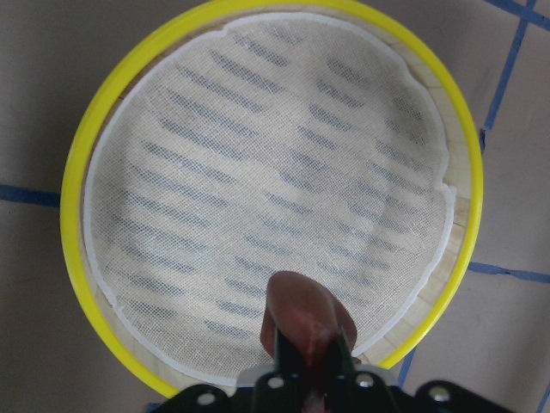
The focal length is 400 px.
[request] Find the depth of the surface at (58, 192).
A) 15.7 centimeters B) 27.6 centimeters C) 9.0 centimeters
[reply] B
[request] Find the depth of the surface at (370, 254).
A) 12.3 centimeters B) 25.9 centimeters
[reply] B
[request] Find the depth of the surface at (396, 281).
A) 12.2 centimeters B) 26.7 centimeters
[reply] B
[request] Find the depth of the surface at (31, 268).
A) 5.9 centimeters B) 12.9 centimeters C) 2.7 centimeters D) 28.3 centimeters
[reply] D
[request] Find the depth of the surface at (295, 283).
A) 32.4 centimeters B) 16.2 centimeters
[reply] B
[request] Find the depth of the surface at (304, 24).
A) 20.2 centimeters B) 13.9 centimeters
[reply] A
